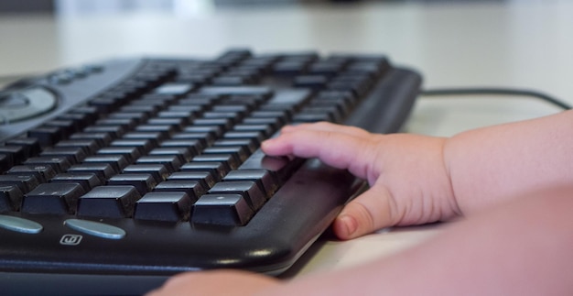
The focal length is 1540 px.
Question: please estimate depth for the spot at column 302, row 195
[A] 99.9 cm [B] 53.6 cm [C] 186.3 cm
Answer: B

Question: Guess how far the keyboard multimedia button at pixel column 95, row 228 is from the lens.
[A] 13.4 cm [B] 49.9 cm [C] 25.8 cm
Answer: B

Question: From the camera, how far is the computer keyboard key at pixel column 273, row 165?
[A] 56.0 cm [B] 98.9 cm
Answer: A

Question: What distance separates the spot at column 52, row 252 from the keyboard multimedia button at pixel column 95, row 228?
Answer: 1.7 cm

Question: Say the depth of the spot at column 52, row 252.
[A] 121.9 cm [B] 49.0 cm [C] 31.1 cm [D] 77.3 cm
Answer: B

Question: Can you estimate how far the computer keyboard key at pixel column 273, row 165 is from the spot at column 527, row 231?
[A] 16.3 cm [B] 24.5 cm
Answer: A

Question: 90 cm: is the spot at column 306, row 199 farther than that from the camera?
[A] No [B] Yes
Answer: A

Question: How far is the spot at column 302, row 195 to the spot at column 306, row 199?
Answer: 0.4 cm

